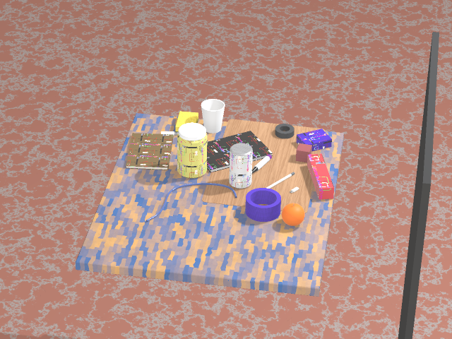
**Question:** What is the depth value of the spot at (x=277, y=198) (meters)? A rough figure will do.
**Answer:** Approx. 3.9 metres.

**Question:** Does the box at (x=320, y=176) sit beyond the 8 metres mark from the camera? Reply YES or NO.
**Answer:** NO.

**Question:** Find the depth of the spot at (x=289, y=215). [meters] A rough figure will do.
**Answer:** Approx. 3.8 metres.

